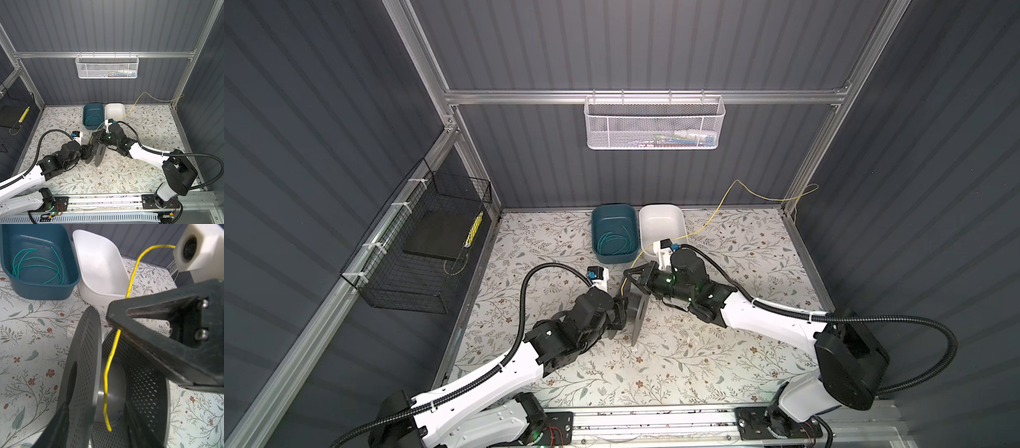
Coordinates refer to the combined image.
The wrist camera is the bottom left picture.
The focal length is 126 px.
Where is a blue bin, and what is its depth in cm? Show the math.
Pixel: (41, 289)
Edge pixels: (0, 262), (77, 262)
Size in pixels = 77 - 0 = 77 px
True size ≈ 16.8 cm
Distance from the camera = focal length * true size / size in pixels = 126 * 16.8 / 77 = 27.5 cm
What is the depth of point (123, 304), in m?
0.098
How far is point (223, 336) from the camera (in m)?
0.073
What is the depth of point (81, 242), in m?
0.424
